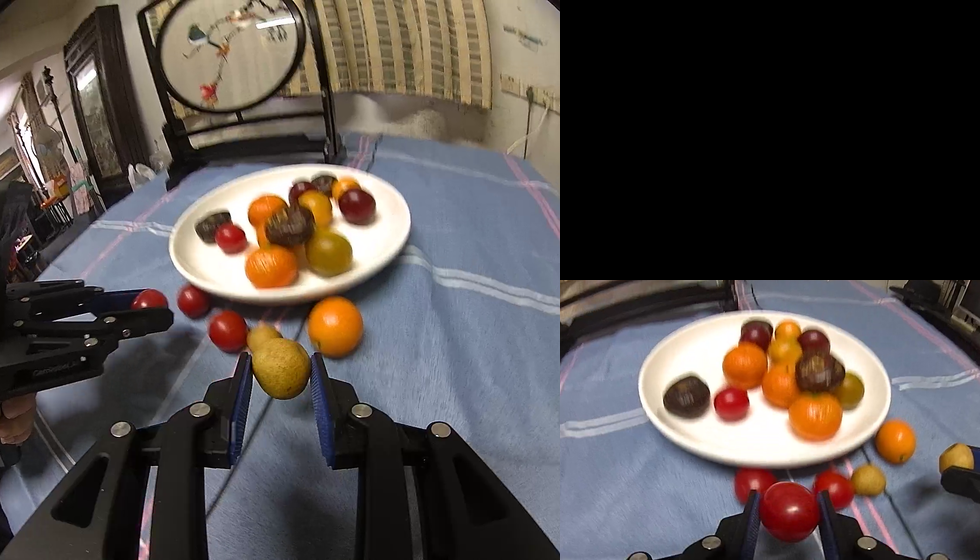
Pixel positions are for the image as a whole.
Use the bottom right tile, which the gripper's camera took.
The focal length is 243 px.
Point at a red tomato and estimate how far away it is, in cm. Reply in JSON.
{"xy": [789, 512], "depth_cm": 10.4}
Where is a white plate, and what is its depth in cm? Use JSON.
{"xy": [713, 439], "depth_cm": 19.3}
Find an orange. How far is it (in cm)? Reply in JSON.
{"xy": [896, 441], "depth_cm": 19.0}
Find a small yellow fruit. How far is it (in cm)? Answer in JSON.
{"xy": [868, 480], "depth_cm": 17.3}
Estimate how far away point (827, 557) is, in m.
0.085
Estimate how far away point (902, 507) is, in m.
0.180
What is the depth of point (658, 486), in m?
0.168
